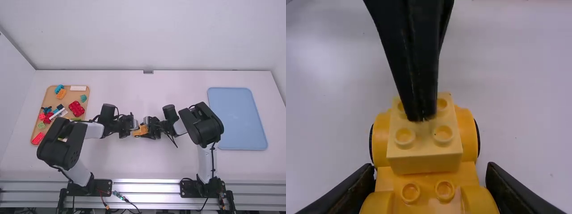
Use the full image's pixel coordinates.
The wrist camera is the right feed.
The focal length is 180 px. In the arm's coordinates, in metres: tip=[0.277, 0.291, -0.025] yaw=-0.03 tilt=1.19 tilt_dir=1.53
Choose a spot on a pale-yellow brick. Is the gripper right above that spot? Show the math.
Pale-yellow brick: pixel (426, 164)
Spot straight below the gripper: (431, 173)
Error right in the picture ≈ -0.002 m
Error up in the picture ≈ -0.004 m
Picture right, in the arm's axes = (cos(yaw), sin(yaw)) = (cos(-0.03), sin(-0.03)) = (1.000, -0.030)
Picture up, in the arm's axes = (-sin(yaw), cos(yaw)) = (0.030, 1.000)
Move = error right · picture right + error up · picture up = -0.002 · (1.000, -0.030) + (-0.004) · (0.030, 1.000) = (-0.002, -0.004) m
Target = tip + move = (0.277, 0.291) + (-0.002, -0.004) = (0.275, 0.287) m
Length of the move = √((-0.002)² + (-0.004)²) = 0.004 m
Lined up (within 0.02 m)? 0.004 < 0.02, so yes
